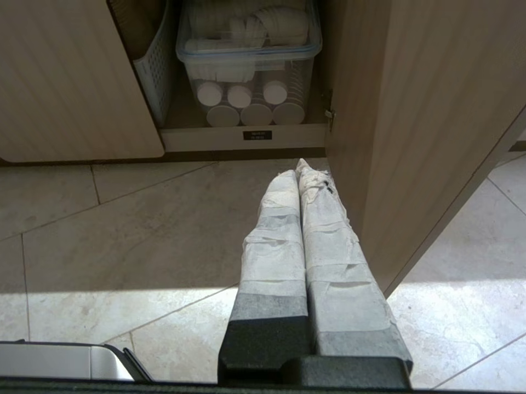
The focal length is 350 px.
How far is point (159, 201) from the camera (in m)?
0.899
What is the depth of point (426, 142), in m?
0.403
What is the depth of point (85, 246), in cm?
83.1
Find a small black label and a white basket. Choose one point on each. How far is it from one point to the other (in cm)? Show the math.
Small black label: pixel (264, 134), depth ≈ 88.0 cm
White basket: pixel (156, 67), depth ≈ 83.0 cm
Gap in the image plane ≈ 29.5 cm
Depth gap = 88.0 - 83.0 = 5.0 cm
Straight-line distance = √(gap in the image plane² + depth gap²) = √(29.5² + 5.0²) = 29.9 cm
